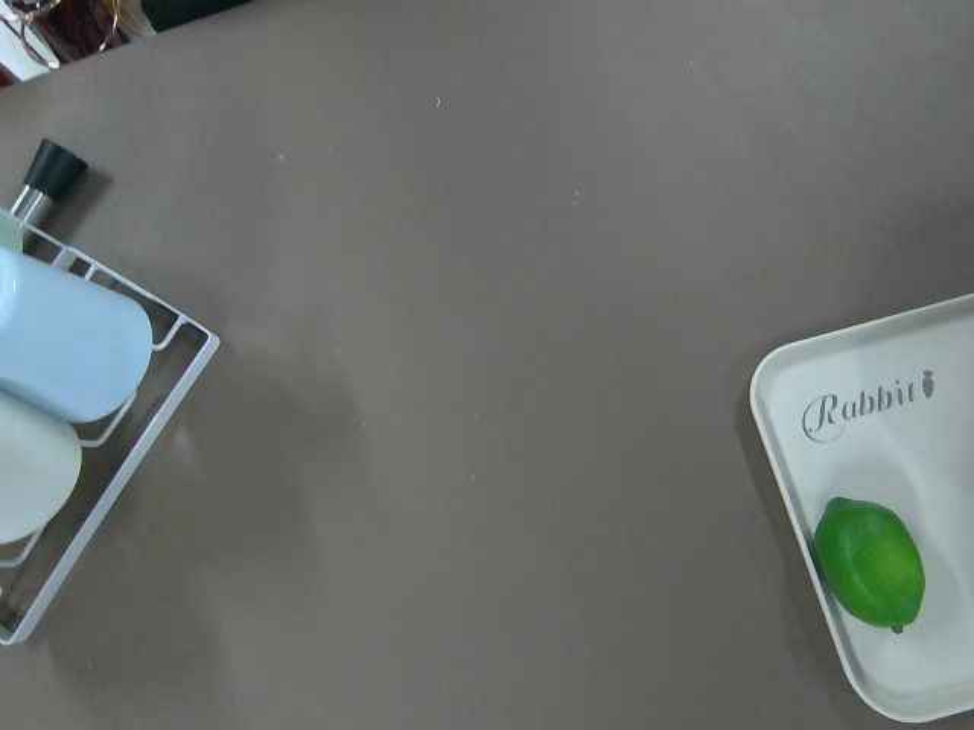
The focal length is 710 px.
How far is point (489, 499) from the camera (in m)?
0.441
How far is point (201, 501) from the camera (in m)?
0.454
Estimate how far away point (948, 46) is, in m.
0.486
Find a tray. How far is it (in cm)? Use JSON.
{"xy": [863, 409], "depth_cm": 43.4}
